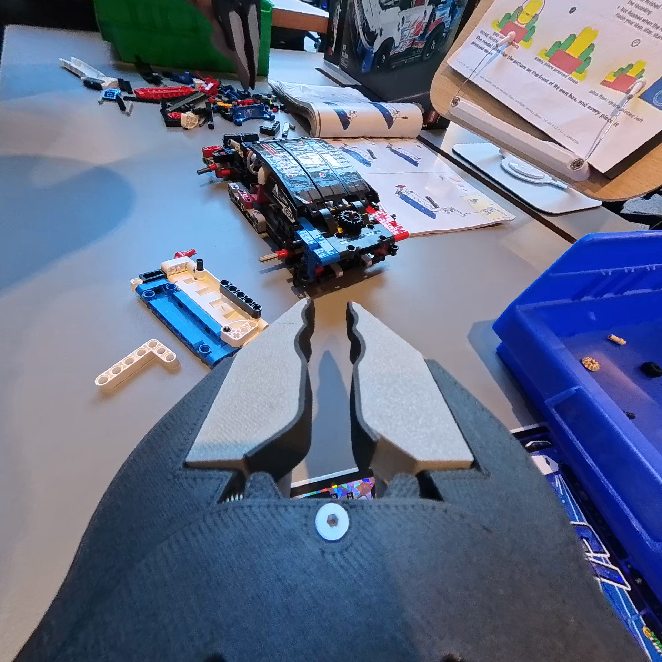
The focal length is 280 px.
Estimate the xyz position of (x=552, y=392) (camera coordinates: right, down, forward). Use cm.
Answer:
(13.9, 3.9, 17.4)

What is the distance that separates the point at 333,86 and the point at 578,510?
80.9 centimetres

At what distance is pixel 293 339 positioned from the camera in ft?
0.34

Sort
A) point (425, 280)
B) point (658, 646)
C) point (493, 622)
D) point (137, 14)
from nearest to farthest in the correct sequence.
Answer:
point (493, 622) < point (658, 646) < point (425, 280) < point (137, 14)

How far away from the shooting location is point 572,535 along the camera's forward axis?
5.2cm

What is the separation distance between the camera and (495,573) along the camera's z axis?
4.4 cm

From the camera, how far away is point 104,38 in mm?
469

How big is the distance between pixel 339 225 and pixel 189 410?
0.604ft

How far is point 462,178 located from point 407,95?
0.929 feet

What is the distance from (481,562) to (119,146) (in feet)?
1.56

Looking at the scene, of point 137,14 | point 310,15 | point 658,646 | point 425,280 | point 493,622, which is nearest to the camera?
point 493,622

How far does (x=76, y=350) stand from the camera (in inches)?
7.00

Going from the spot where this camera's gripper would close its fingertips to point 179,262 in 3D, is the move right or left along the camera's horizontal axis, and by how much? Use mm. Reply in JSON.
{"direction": "left", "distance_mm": 118}

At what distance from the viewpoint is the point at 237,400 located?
0.08m

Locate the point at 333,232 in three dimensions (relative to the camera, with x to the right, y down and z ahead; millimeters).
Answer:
(2, -77, 217)

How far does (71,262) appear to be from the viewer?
0.22 meters

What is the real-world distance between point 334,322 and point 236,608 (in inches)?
7.53

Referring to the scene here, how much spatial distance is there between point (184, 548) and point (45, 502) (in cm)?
14.7

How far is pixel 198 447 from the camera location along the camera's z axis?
6.6 centimetres

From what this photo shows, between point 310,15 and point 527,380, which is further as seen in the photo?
point 310,15

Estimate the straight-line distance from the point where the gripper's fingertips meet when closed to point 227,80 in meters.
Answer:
0.64

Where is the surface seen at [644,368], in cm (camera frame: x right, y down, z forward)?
(26.8, 3.2, 23.7)

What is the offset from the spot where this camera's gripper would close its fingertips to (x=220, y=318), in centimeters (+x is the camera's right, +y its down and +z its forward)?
(-8.0, 0.5, 4.8)

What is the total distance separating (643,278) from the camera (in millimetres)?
208

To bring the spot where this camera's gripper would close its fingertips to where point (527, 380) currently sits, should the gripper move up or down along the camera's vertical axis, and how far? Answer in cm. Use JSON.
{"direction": "down", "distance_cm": 5.0}

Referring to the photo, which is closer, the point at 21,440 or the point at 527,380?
the point at 21,440

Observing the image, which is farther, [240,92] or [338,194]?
[240,92]
